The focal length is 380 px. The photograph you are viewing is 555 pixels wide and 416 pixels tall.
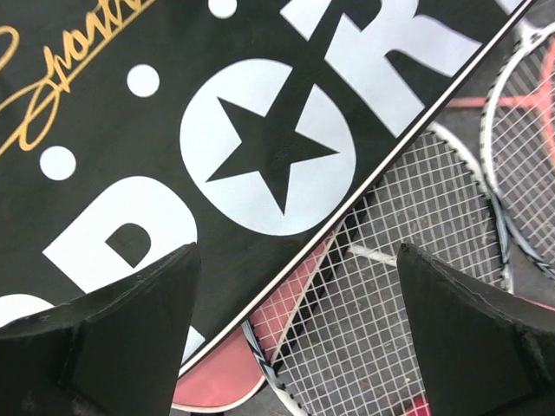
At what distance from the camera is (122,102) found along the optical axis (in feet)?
0.71

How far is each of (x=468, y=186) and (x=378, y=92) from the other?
4.29 inches

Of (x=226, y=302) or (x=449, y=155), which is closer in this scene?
(x=226, y=302)

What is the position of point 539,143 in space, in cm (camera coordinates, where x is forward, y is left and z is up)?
(27.9, -20.6, 5.1)

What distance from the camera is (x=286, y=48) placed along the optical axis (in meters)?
0.22

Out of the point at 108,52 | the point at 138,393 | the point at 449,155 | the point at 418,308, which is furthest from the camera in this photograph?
the point at 449,155

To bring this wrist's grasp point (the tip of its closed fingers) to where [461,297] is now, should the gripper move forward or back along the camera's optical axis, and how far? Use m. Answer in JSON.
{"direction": "back", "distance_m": 0.061}

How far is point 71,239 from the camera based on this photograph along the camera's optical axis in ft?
0.71

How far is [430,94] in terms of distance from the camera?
0.751 ft

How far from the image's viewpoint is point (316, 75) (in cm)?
21.9

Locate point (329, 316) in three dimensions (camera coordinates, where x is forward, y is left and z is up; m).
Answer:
(0.274, -0.039, -0.080)

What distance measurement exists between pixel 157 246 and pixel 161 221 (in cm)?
1.5

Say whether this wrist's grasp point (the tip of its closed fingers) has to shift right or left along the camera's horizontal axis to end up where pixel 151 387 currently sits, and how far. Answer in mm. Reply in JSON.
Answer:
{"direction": "left", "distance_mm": 43}

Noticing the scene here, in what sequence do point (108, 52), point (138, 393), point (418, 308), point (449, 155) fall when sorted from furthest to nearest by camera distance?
point (449, 155) → point (108, 52) → point (418, 308) → point (138, 393)

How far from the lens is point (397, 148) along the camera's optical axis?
8.90 inches

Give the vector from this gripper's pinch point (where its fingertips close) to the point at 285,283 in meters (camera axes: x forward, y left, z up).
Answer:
(0.095, 0.003, -0.032)

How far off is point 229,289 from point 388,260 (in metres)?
0.12

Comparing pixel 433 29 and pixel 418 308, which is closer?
pixel 418 308

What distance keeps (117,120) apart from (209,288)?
108mm

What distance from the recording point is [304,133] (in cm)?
22.0

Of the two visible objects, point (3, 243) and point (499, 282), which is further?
point (499, 282)

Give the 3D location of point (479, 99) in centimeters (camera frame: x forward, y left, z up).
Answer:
(27.4, -15.3, 8.3)

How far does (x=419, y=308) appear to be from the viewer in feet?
0.39

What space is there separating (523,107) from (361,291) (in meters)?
0.19

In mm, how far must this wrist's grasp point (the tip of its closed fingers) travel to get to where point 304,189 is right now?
78

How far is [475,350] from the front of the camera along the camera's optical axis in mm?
80

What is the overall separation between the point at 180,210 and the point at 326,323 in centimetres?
13.6
